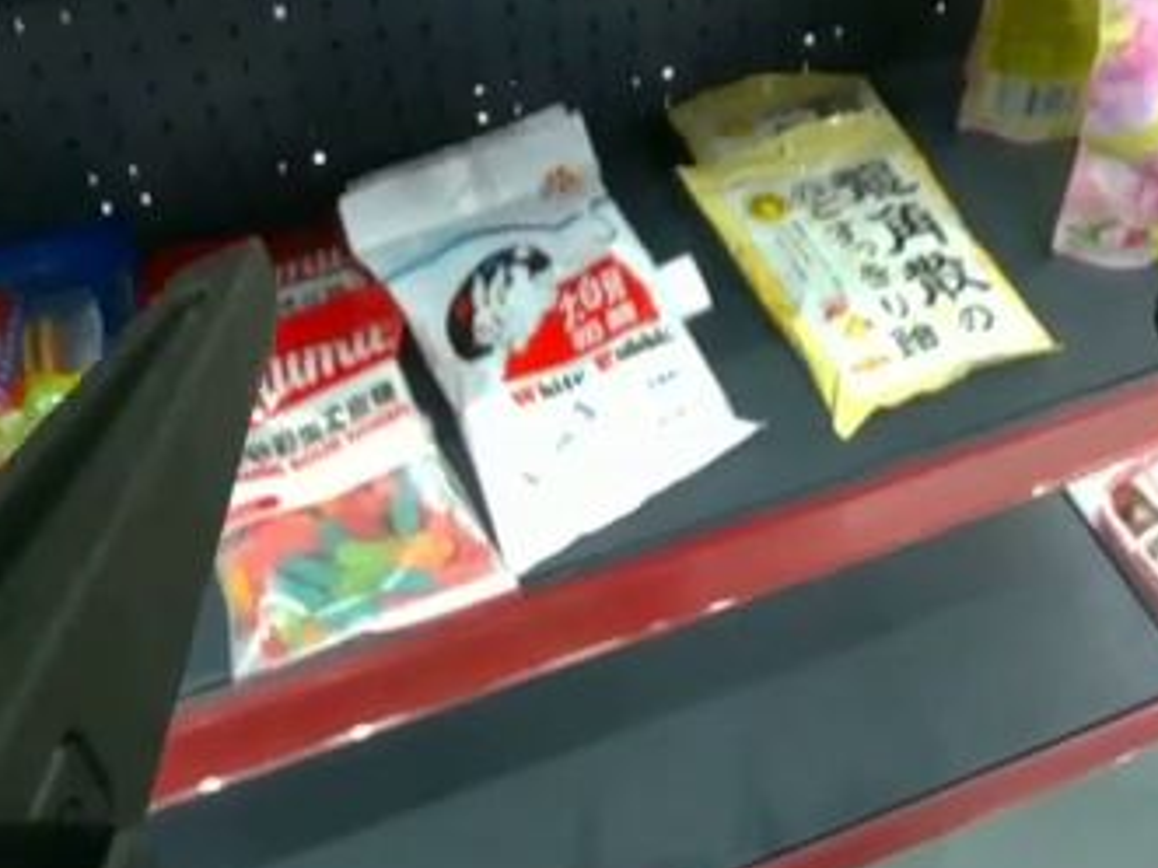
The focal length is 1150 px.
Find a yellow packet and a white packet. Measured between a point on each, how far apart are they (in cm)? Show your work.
Yellow packet: at (900, 313), depth ≈ 59.6 cm
White packet: at (488, 229), depth ≈ 60.0 cm
Offset across the image ≈ 22.0 cm
Depth offset = 60.0 − 59.6 = 0.4 cm
Total distance = √(offset across the image² + depth offset²) = √(22.0² + 0.4²) = 22.0 cm
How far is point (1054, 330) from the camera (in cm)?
62.0
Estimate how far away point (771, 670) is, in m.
0.906
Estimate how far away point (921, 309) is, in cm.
59.9
